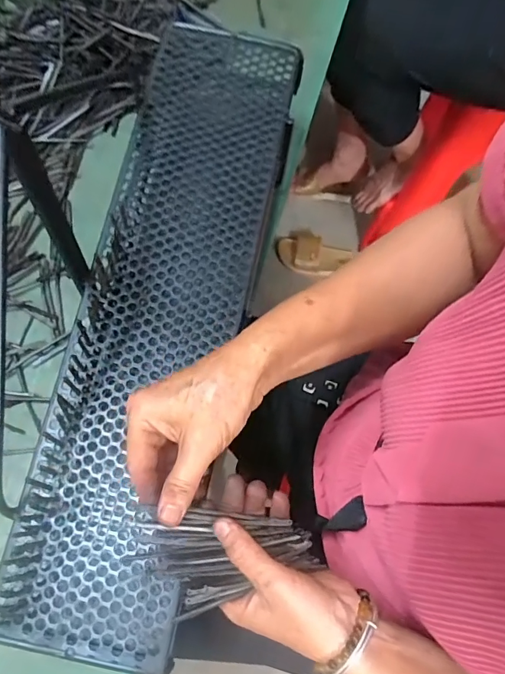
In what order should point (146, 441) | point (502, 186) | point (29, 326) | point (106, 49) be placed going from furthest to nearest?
point (106, 49), point (29, 326), point (502, 186), point (146, 441)

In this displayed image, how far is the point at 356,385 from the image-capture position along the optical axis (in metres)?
0.480

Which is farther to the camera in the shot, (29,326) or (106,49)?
(106,49)

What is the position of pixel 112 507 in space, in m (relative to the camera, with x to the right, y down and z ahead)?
(-0.111, 0.137, 0.309)

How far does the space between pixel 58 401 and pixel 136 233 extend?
0.171 meters

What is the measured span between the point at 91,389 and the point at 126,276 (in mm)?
110

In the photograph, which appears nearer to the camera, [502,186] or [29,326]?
[502,186]

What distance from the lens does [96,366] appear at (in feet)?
1.196

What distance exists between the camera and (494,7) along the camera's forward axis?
82.3cm

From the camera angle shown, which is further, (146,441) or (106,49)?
(106,49)

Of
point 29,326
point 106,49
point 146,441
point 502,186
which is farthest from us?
point 106,49

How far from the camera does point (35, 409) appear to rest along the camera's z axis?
1.394 feet

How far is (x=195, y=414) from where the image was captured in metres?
0.260

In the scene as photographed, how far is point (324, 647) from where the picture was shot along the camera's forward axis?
22.4 cm

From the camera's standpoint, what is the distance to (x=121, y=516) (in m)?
0.305

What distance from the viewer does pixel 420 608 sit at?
0.829 feet

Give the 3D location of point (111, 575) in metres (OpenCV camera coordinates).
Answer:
(-0.108, 0.182, 0.282)

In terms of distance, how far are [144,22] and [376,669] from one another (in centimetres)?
74.1

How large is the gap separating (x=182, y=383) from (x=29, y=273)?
317 mm

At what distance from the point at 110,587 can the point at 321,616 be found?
0.520 feet

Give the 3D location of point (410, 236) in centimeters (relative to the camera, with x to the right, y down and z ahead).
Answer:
(11.3, -6.0, 36.1)

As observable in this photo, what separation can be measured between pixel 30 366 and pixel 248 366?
0.942 feet

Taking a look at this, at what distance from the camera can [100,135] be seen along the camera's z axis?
60.3cm
